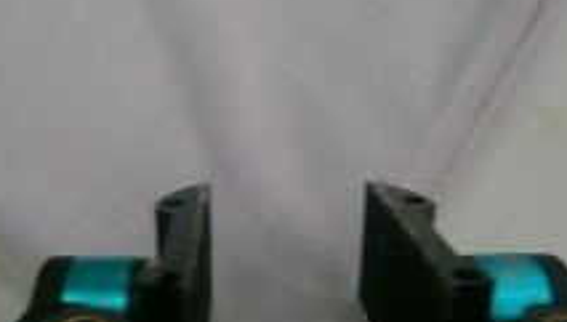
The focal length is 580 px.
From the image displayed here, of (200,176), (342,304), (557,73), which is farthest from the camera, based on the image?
(557,73)

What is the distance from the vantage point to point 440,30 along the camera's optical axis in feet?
0.586

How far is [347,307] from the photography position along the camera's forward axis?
12.4 centimetres

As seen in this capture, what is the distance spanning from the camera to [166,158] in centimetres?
15.1

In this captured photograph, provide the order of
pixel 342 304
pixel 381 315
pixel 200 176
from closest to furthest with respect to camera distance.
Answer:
pixel 381 315
pixel 342 304
pixel 200 176

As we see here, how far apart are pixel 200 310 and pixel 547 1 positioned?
15.5cm

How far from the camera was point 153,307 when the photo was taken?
0.232ft

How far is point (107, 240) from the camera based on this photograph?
0.425 ft

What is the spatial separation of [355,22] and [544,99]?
5.8 centimetres

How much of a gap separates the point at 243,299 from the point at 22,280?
0.172 feet

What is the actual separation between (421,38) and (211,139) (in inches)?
2.75

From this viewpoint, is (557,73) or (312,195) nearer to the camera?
(312,195)

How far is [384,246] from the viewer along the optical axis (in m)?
0.092

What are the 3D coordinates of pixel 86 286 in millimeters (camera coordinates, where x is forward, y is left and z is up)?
(76, 27, -17)

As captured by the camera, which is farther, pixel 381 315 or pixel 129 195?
pixel 129 195

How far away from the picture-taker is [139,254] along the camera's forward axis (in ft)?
0.397

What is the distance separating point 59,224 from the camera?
13.8 centimetres

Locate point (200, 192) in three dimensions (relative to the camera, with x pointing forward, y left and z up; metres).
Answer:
(0.098, 0.014, -0.005)

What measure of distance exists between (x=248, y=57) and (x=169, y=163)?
0.144 ft

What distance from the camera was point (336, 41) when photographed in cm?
17.7

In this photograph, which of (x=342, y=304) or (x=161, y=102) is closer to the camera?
(x=342, y=304)

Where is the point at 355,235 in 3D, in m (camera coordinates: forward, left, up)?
(0.136, -0.016, -0.017)

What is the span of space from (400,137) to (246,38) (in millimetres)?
58
